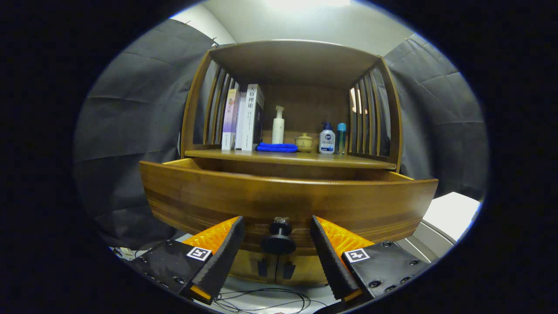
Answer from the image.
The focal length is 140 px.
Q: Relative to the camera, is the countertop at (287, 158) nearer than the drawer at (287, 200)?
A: no
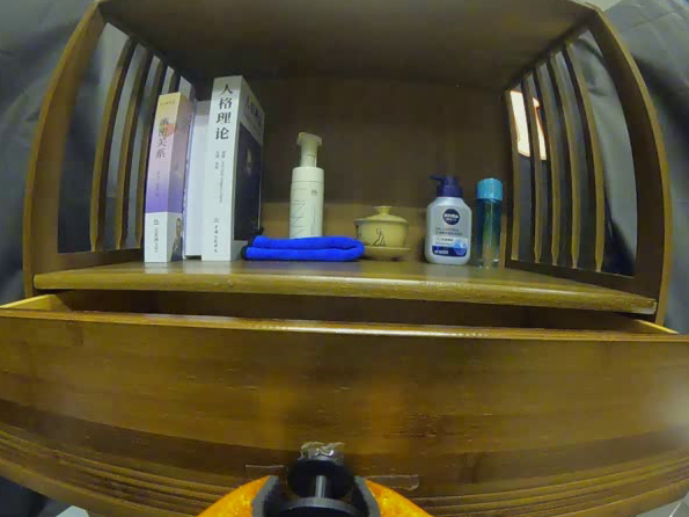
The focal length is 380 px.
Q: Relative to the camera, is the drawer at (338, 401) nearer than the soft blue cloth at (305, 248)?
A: yes
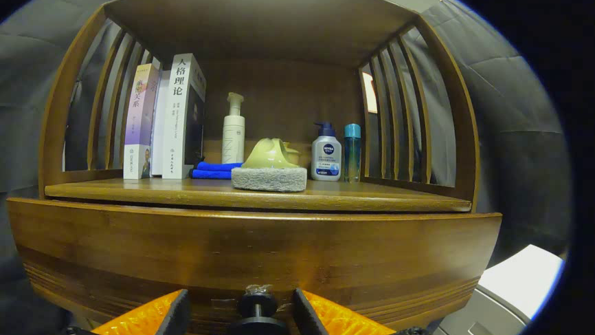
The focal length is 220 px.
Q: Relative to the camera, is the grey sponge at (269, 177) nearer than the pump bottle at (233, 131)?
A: yes
